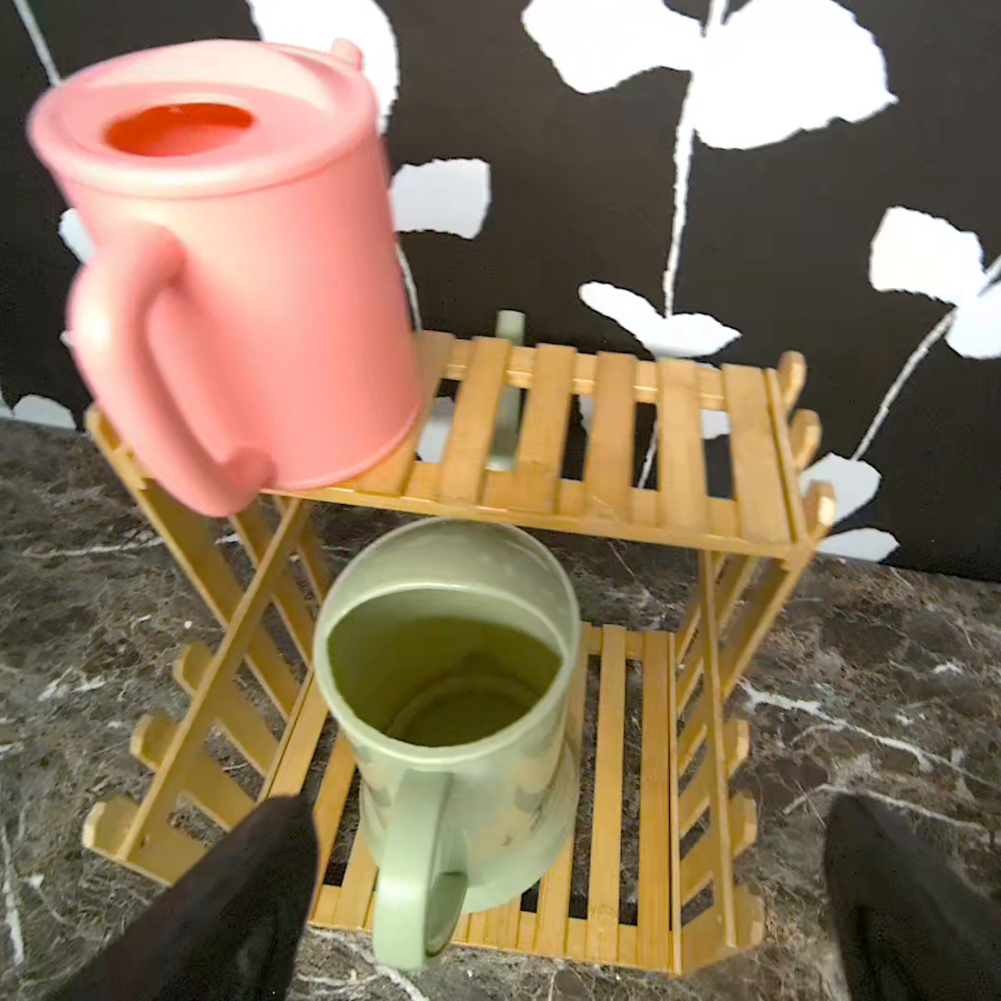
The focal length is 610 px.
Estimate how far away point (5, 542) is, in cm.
54.2
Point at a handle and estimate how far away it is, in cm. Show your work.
Location: (135, 264)
Edge pixels: (108, 237), (194, 509)
Apparent size = √((194 - 108)² + (509 - 237)²) = 285 px
Actual size ≈ 7.8 cm
Depth = focal length · actual size / apparent size = 610 · 7.8 / 285 = 16.7 cm
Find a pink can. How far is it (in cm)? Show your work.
Location: (238, 321)
Edge pixels: (69, 306), (393, 240)
Apparent size = √((393 - 69)² + (306 - 240)²) = 331 px
Actual size ≈ 9.5 cm
Depth = focal length · actual size / apparent size = 610 · 9.5 / 331 = 17.5 cm
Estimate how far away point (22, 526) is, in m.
0.552
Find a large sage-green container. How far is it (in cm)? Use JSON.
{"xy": [451, 775], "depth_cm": 24.1}
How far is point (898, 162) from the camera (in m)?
0.359
